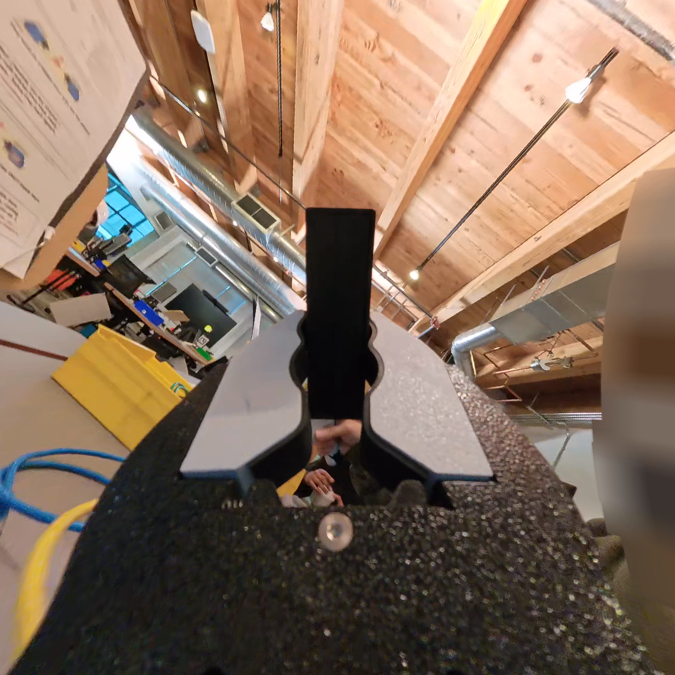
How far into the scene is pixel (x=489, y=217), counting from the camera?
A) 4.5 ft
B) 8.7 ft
B) 8.7 ft
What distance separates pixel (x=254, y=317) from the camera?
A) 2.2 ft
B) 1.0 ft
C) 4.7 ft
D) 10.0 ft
C) 4.7 ft
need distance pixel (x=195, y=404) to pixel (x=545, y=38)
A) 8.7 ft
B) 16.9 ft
A) 8.7 ft
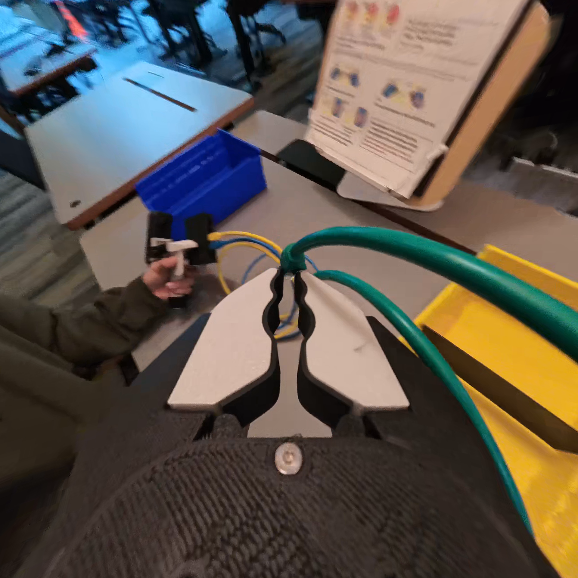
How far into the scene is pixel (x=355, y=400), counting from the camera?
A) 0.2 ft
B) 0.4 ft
A) 0.2 ft
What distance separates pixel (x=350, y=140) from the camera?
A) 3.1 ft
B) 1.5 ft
B) 1.5 ft
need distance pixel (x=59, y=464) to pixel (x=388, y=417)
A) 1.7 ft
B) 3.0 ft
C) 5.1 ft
A) 1.7 ft
